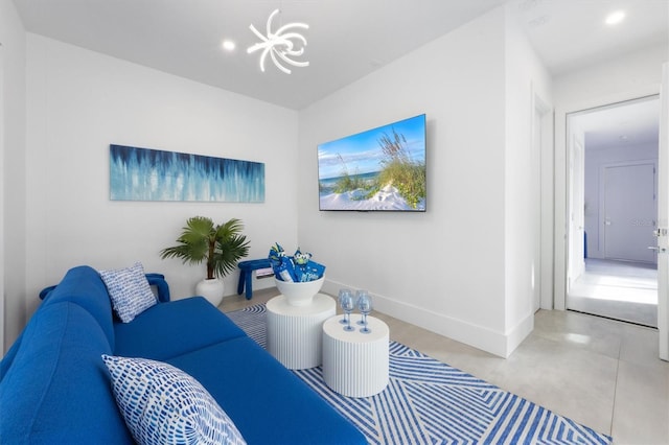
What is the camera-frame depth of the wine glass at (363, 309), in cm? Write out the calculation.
Opposite edges: (363, 290), (363, 325)
Real size across the line of sight ~ 24.7 cm
Size in pixels = 325 - 290 = 35 px
Focal length ~ 280 px
Depth = focal length * real size / size in pixels = 280 * 24.7 / 35 = 197.6 cm
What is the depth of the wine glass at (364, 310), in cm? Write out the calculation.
Opposite edges: (364, 292), (364, 333)
Real size across the line of sight ~ 28.3 cm
Size in pixels = 333 - 292 = 41 px
Depth = focal length * real size / size in pixels = 280 * 28.3 / 41 = 193.3 cm
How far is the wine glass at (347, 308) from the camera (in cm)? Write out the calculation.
Opposite edges: (346, 290), (347, 331)
Real size across the line of sight ~ 28.9 cm
Size in pixels = sqrt((347 - 346)**2 + (331 - 290)**2) = 41 px
Depth = focal length * real size / size in pixels = 280 * 28.9 / 41 = 197.4 cm
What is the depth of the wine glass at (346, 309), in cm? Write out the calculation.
Opposite edges: (344, 289), (347, 325)
Real size across the line of sight ~ 26.1 cm
Size in pixels = sqrt((347 - 344)**2 + (325 - 289)**2) = 36 px
Depth = focal length * real size / size in pixels = 280 * 26.1 / 36 = 203.0 cm
